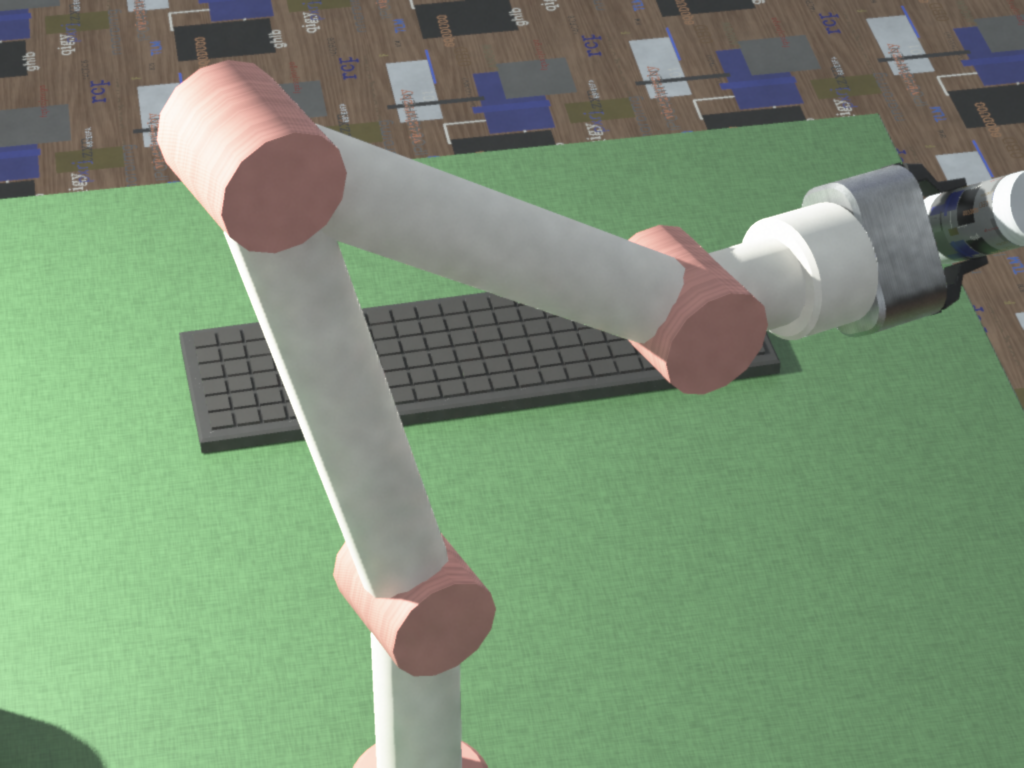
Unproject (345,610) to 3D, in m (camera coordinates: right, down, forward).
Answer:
(-0.113, 0.153, 1.855)

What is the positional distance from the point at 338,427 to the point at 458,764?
0.309 meters

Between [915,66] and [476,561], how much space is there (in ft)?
7.384

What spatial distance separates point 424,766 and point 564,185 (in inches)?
28.16

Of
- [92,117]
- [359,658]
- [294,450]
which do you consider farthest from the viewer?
[92,117]

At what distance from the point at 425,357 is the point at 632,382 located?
0.155 m

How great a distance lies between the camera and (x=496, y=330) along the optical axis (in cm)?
206.3

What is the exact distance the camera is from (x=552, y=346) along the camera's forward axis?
204.8 centimetres

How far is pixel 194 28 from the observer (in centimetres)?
405.8

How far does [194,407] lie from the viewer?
200.0 centimetres

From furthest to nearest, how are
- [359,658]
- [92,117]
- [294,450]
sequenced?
[92,117]
[294,450]
[359,658]

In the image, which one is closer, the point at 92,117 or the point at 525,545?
the point at 525,545

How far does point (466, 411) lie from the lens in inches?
78.96

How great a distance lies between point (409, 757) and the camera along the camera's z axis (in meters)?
1.641

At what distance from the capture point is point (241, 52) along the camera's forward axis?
13.148 feet

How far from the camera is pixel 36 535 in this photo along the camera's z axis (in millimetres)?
1913

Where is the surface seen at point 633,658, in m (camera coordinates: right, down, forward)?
(0.081, 0.182, 1.820)

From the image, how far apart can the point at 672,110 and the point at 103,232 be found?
71.31 inches

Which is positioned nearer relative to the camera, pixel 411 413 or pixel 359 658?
pixel 359 658

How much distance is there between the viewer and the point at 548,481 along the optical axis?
195.6 cm

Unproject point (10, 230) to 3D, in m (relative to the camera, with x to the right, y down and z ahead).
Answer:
(-0.401, -0.123, 2.189)

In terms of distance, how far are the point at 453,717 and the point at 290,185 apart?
0.440m

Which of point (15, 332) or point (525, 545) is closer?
point (525, 545)
